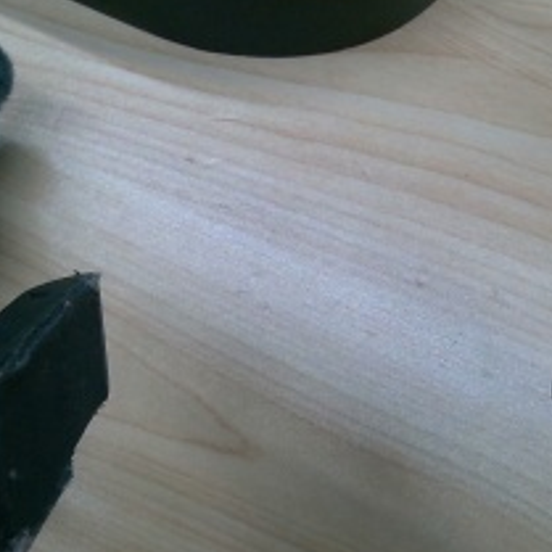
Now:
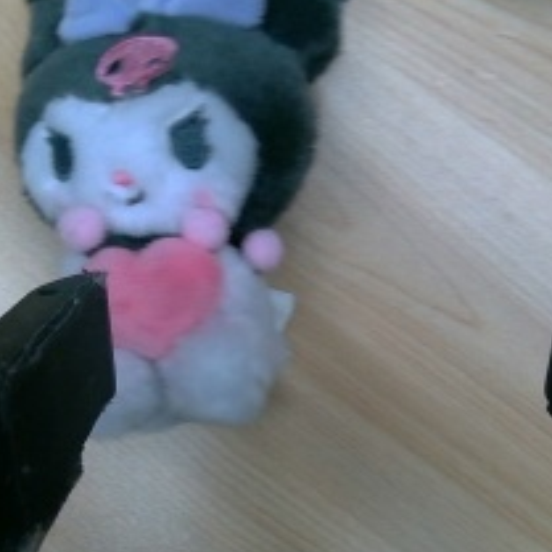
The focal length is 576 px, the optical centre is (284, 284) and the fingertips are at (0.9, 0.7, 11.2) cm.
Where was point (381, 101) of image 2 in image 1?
[89, 208]
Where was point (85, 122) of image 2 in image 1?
out of view
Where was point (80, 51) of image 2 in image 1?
out of view
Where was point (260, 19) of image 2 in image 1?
out of view
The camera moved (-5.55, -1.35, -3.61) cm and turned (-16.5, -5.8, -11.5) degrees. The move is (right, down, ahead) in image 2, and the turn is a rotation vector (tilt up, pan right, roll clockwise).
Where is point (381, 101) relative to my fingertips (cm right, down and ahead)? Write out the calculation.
Same point in image 1: (89, 208)
Lens distortion: small
Without the rotation = (89, 208) rotated by (16.5, 5.8, 11.5) degrees = (175, -2)
Shift in x = 175 - 381 = -206 px
Pixels from centre = 175 - 284 = -109 px
Depth = (focal length * move right - pixels from centre * move ahead) / shift = (576 * (-5.55) - (-109) * (-3.61)) / (-206) = (-3196.8 - 393.49) / (-206) = -3590.29 / (-206) = 17.4 cm
Right of the camera = (x - centre x) * depth / focal length = (381 - 284) * 17.4 / 576 = 2.9 cm
Down from the camera = (y - centre y) * depth / focal length = (101 - 284) * 17.4 / 576 = -5.5 cm
Offset = (right, down, depth) - fingertips = (2.9, -5.5, 17.4) - (0.9, 0.7, 11.2) = (2.0, -6.2, 6.2) cm
Is that point where the fingertips would close? no
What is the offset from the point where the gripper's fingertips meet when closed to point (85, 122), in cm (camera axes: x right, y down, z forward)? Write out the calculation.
Same point in image 1: out of view, so can't triangulate
Depth by eye ~ 12.4 cm
Right of the camera = (x - centre x) * depth / focal length = (85 - 284) * 12.4 / 576 = -4.3 cm
Down from the camera = (y - centre y) * depth / focal length = (122 - 284) * 12.4 / 576 = -3.5 cm
Offset = (right, down, depth) - fingertips = (-4.3, -3.5, 12.4) - (0.9, 0.7, 11.2) = (-5.2, -4.2, 1.2) cm
Is that point where the fingertips would close? no
